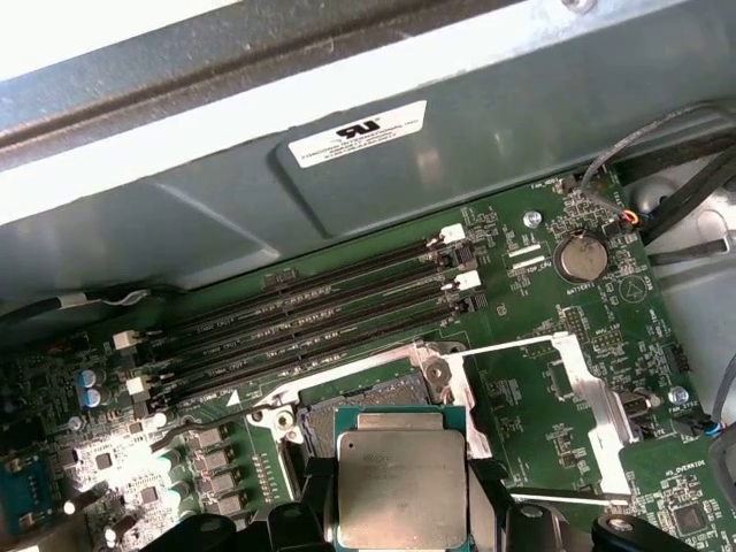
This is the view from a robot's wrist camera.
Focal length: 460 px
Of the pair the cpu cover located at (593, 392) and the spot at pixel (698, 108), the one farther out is the cpu cover located at (593, 392).
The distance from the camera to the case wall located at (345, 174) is 5 in.
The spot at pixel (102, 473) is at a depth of 8 in.
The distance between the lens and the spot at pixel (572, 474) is 8 in.
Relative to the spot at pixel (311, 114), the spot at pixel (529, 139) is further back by 3 in.
